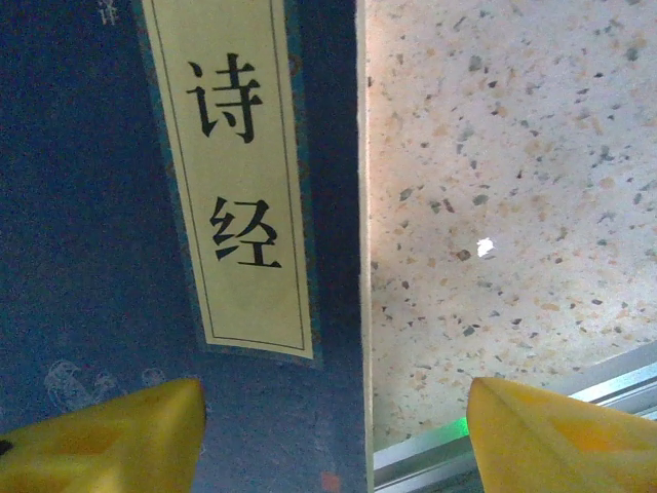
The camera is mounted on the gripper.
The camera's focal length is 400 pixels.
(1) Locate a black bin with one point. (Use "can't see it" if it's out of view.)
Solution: can't see it
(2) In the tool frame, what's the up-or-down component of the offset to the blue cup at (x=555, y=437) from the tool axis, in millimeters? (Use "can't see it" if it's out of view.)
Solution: can't see it
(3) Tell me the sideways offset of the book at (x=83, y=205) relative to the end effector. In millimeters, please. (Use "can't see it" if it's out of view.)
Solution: left 61
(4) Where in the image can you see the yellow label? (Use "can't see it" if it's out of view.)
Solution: (x=231, y=175)
